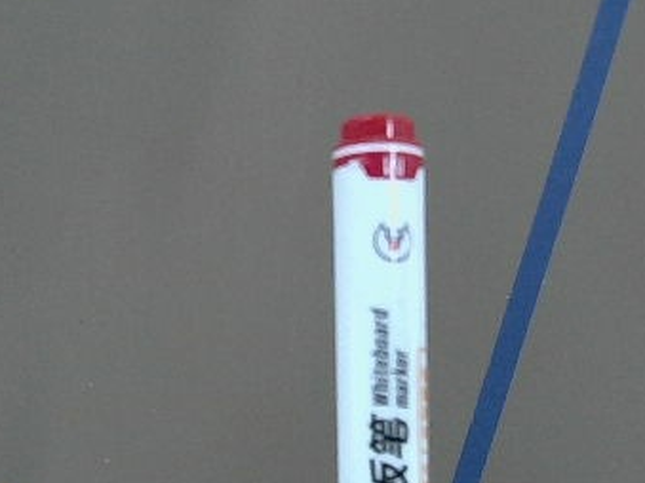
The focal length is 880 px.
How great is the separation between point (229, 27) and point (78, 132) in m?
0.07

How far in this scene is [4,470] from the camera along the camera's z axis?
1.155 feet

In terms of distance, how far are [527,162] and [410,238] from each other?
219mm

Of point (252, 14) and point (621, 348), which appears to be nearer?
point (621, 348)

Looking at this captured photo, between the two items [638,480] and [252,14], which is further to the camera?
[252,14]

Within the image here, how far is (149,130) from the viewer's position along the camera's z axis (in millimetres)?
353

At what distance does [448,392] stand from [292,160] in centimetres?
10.8

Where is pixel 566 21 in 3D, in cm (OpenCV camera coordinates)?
(9.1, -8.1, 33.8)

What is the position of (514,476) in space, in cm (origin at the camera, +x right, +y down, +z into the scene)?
(7.3, 8.9, 33.0)

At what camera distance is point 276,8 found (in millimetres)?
350

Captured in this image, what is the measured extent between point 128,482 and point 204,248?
0.10 meters

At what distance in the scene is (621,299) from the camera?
330 mm

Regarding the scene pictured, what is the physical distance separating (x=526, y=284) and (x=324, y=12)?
0.424 ft

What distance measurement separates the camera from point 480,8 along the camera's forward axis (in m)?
0.34

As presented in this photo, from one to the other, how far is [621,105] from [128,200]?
0.19 m

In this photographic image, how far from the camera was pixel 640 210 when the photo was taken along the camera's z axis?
1.087 feet

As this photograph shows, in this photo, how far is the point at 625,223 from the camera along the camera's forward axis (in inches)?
13.06

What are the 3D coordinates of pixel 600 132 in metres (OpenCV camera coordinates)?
(0.104, -0.041, 0.335)

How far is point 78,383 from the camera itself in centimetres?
35.0

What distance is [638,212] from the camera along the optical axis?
33.1 cm
